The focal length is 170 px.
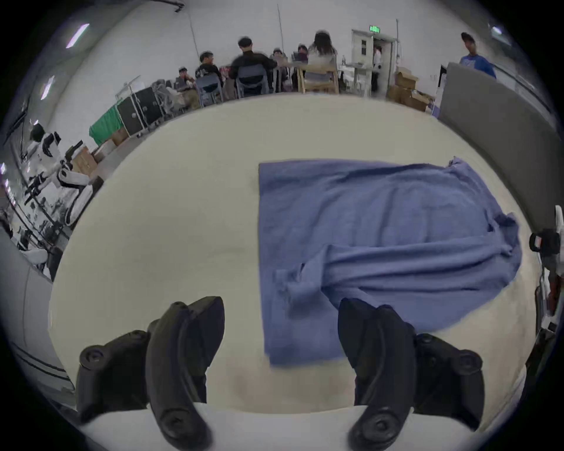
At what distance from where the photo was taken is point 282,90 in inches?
120.26

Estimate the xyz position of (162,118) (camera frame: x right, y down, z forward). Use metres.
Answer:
(-3.682, -3.346, 3.564)

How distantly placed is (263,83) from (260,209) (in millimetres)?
2799

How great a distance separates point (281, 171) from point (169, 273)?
238 millimetres

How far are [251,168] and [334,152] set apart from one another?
0.609 ft

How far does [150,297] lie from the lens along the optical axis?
17.9 centimetres

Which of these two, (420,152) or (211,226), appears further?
(420,152)

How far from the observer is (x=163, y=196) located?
1.020 feet

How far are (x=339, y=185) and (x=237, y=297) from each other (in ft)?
0.751

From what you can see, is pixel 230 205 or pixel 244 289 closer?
pixel 244 289

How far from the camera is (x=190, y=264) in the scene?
20.8 cm

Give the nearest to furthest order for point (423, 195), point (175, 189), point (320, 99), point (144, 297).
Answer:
point (144, 297) < point (423, 195) < point (175, 189) < point (320, 99)

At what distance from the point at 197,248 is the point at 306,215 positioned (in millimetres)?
165

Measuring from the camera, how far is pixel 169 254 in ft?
0.723

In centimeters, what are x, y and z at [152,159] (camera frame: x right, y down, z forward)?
(-48.5, -25.1, 47.2)

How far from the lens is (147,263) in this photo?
213 mm

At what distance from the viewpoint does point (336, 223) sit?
22.6cm

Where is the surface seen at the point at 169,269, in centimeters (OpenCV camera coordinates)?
(-16.5, 6.3, 20.5)

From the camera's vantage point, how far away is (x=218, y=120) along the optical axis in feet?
1.970

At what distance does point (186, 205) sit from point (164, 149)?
44.9cm

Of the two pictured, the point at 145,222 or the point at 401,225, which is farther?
the point at 145,222

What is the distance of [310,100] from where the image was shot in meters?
0.679

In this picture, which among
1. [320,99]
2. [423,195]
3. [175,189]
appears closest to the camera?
[423,195]
